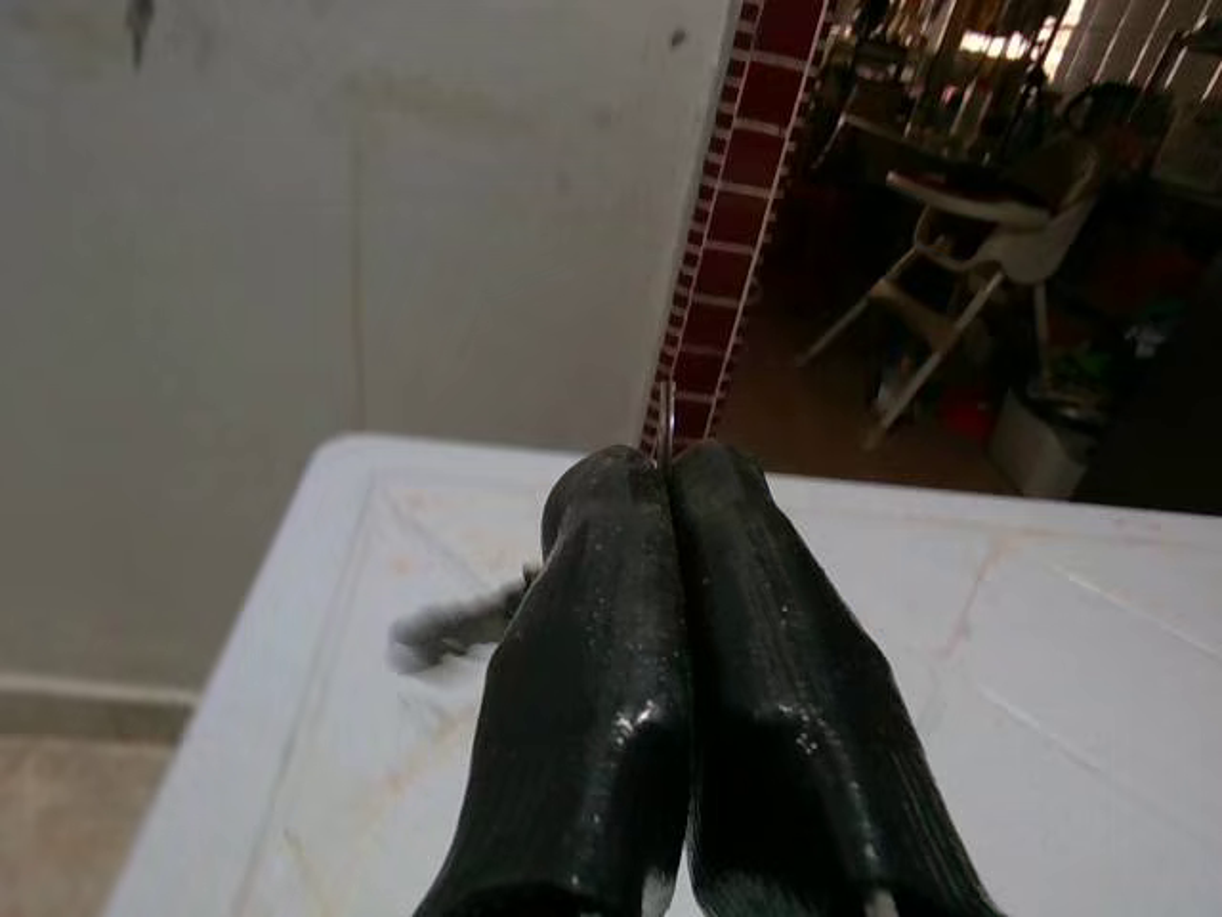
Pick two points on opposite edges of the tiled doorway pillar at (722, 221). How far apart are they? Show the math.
Physical size ≈ 7.1 cm
Edge pixels: (692, 214), (768, 232)
Size in the image = √((768 − 692)² + (232 − 214)²) = 78 px
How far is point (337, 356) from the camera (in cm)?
78.5
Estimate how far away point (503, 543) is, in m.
0.306
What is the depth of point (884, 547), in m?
0.352
